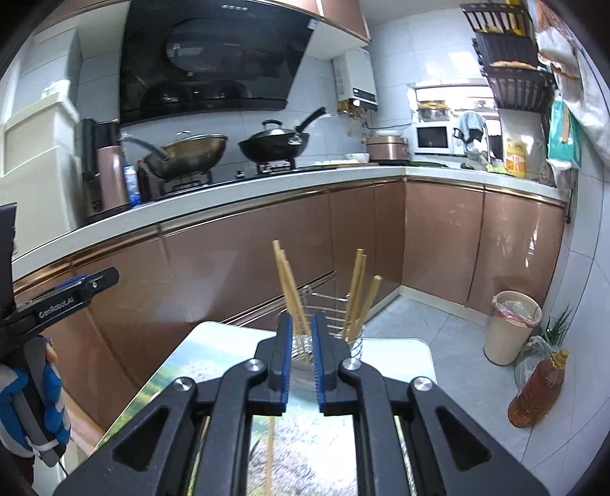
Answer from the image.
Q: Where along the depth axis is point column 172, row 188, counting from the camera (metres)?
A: Around 0.730 m.
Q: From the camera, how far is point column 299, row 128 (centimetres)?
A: 77.9 cm or so.
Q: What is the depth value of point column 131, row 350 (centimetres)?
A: Approximately 47.6 cm.
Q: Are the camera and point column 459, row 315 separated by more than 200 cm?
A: no
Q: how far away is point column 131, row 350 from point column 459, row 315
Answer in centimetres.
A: The distance is about 148.7 cm.
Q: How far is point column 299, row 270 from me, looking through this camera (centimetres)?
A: About 79.5 cm.
